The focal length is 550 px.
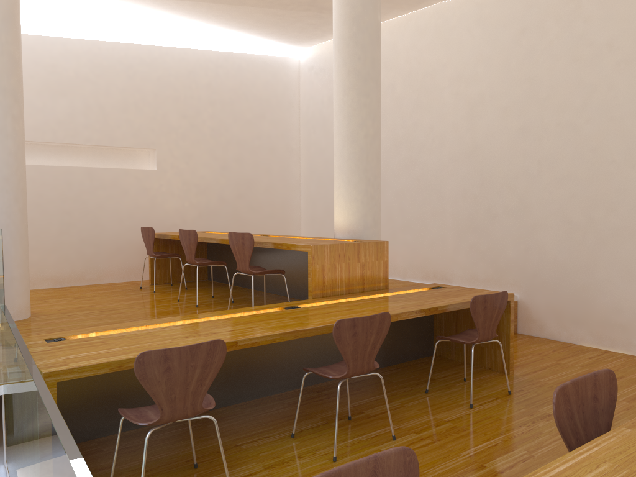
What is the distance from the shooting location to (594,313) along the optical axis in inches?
191

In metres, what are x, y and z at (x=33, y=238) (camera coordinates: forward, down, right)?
(6.11, 0.00, -3.15)

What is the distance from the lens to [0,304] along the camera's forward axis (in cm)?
271

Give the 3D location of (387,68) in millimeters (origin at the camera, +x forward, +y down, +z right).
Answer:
(6759, -2085, 857)

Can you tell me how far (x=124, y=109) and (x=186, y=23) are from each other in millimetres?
1365

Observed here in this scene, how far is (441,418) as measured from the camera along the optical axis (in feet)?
10.6

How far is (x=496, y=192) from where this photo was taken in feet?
18.4

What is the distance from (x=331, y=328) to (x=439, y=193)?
356 centimetres

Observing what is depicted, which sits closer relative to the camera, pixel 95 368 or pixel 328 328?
pixel 95 368

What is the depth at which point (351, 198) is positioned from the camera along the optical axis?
4.79 meters

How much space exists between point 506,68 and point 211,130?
3819mm

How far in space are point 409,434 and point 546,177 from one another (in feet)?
10.4

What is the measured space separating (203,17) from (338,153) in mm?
3131

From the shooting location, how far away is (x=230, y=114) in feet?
24.7

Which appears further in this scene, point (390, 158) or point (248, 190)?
point (248, 190)

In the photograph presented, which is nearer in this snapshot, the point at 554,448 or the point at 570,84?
the point at 554,448

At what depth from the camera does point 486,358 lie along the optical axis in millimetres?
4235

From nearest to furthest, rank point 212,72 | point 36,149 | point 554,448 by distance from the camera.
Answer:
point 554,448 → point 36,149 → point 212,72

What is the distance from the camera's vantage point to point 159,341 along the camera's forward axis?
8.68 ft

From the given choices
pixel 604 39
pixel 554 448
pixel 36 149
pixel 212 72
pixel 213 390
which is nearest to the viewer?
pixel 554 448

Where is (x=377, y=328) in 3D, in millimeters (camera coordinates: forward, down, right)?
(2837, 465, 306)

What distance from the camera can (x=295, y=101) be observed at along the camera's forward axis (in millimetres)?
8189

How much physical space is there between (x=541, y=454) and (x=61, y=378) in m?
2.27
